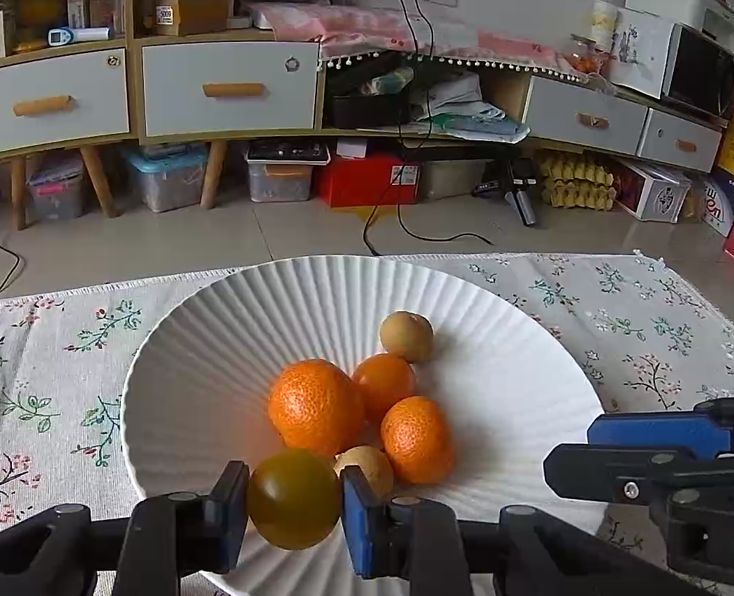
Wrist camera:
(1) Could you estimate how far pixel column 689, row 100 is from the camera? Measure in cm.
Solution: 133.9 centimetres
(2) Depth reading at pixel column 109, row 232? Measure in cm.
Solution: 100.5 centimetres
(3) What's the camera's distance to pixel column 49, row 249? Measure in cm.
Solution: 92.9 centimetres
(4) Looking at this photo, what's the depth of pixel column 185, row 237? Measure in cm.
Solution: 102.6 centimetres
